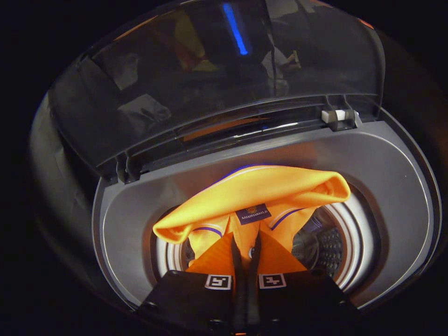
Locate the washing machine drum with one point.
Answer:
[327,242]

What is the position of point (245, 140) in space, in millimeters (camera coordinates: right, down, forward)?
(18, -26, 122)

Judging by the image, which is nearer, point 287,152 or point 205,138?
point 287,152

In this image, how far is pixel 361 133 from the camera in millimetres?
86

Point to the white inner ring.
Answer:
[354, 233]

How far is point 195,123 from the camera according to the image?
12.6 cm

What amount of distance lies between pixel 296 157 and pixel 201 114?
0.289 ft

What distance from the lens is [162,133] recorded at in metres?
0.132

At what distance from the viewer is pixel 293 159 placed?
115 mm

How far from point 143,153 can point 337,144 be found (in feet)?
0.596

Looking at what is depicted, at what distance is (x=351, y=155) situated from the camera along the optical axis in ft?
0.340

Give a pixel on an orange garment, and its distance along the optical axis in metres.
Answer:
(252,193), 0.108 metres

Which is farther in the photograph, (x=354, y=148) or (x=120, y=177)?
(x=120, y=177)

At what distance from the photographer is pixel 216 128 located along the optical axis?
129 mm

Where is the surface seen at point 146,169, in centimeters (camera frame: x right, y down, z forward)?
(-8.2, 0.1, 14.8)

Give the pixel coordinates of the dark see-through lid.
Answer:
(224,70)

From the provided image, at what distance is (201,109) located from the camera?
11.7 centimetres

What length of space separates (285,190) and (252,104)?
82mm

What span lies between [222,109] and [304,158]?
0.270 ft

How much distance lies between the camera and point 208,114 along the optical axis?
0.120 m
